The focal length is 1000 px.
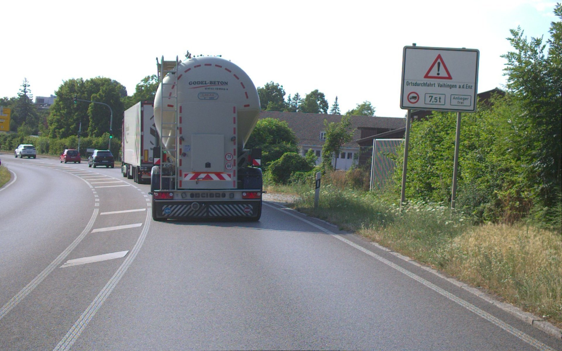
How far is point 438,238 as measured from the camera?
16.4 metres

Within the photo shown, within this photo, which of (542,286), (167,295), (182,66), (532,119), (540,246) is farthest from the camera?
(182,66)

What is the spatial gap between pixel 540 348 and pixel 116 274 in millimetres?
6291

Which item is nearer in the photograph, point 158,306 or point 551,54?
point 158,306

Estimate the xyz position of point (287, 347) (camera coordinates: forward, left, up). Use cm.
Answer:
(807, -6, -141)

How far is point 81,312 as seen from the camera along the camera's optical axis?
9810 mm

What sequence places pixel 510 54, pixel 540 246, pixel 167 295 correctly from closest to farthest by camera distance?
pixel 167 295, pixel 540 246, pixel 510 54

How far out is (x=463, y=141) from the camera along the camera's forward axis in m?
24.9

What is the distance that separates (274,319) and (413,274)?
164 inches

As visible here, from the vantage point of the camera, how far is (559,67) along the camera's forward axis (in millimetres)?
18953

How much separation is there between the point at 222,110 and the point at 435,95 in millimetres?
5083

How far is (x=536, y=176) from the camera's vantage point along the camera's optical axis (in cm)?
2036

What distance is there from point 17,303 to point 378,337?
397cm

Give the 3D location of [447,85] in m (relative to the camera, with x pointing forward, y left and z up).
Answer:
(19.93, -3.36, 1.71)

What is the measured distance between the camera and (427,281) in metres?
12.5

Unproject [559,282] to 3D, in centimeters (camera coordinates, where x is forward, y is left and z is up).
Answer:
(1015, -284, -111)

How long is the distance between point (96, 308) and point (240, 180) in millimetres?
12541

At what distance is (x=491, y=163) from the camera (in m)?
23.3

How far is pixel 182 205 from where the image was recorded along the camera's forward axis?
22.3m

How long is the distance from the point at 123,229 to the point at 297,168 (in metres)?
28.7

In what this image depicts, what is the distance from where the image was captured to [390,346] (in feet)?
26.6

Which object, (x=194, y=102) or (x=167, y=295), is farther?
(x=194, y=102)

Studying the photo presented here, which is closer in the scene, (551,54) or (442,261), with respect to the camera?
(442,261)
